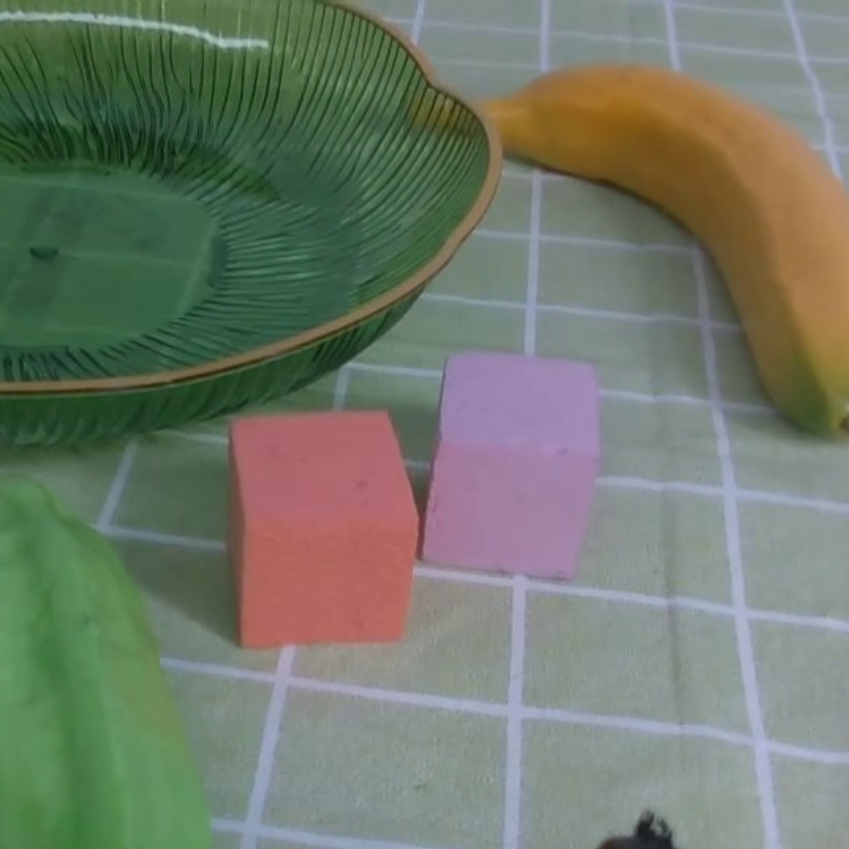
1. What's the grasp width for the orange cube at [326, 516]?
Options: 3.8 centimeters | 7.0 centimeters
3.8 centimeters
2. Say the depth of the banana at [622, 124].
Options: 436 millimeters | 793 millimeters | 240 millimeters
436 millimeters
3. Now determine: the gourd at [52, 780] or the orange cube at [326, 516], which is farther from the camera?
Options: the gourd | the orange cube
the orange cube
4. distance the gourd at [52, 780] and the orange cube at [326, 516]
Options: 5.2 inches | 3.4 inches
3.4 inches
